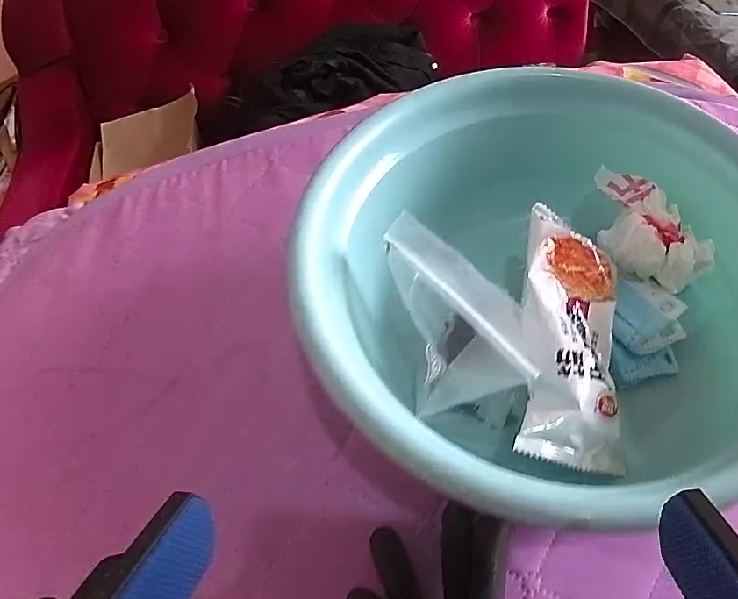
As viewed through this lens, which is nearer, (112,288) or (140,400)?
(140,400)

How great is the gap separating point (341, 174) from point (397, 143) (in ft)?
0.154

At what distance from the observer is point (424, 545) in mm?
242

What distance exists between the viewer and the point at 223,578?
0.241 meters

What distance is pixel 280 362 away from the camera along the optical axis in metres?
0.313

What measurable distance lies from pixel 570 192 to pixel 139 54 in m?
0.929

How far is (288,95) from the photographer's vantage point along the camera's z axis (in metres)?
0.870

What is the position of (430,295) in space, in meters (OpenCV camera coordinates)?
(0.028, -0.002, 0.243)

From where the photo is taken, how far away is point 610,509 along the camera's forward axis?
0.500ft

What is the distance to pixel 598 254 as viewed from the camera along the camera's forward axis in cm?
27.1

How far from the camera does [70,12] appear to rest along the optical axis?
0.841 m

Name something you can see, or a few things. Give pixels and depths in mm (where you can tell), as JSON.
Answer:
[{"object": "clear plastic bag", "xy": [451, 313]}, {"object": "crumpled white wrapper", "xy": [653, 238], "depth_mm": 270}, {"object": "teal bowl", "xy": [354, 225], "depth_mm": 272}, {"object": "purple quilted table", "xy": [161, 402], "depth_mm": 304}, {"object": "blue face mask", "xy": [648, 339], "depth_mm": 270}, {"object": "white snack packet", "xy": [569, 348], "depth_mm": 235}]

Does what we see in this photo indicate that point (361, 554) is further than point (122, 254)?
No

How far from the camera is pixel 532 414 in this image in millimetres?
227

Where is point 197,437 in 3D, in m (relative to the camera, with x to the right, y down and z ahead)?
(-0.098, 0.076, 0.289)

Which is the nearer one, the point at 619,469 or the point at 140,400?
the point at 619,469

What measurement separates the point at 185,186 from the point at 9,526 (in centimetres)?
28.6

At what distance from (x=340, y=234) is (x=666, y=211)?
0.187 metres
